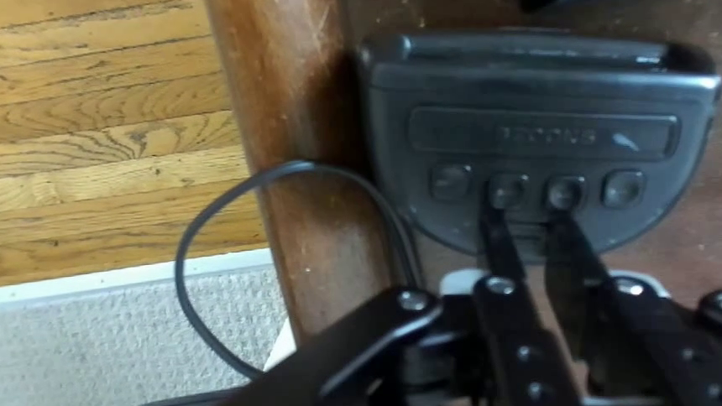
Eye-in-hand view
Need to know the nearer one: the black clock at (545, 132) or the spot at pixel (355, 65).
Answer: black clock at (545, 132)
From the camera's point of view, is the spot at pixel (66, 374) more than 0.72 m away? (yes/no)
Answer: yes
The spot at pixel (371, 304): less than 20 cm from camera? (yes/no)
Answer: yes
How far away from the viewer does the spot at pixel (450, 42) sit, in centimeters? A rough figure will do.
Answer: 16
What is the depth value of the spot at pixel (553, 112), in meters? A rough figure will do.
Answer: 0.15
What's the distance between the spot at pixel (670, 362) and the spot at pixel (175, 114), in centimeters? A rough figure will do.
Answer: 89
